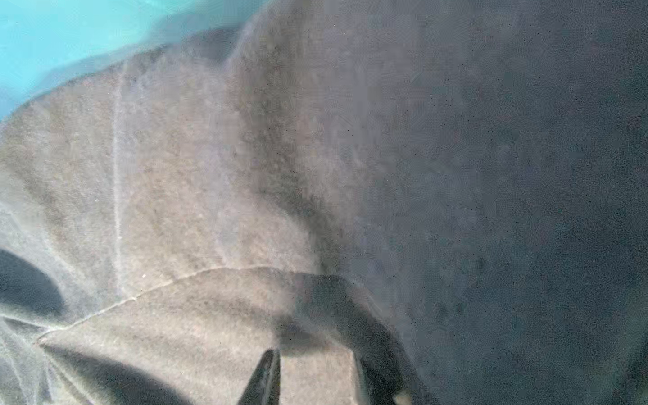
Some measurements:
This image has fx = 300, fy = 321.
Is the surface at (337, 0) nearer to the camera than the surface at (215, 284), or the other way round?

The surface at (337, 0)

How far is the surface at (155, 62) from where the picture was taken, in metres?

0.083 metres

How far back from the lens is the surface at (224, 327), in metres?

0.107 metres

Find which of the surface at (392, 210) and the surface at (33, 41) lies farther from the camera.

The surface at (33, 41)

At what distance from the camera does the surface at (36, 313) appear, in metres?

0.142 metres

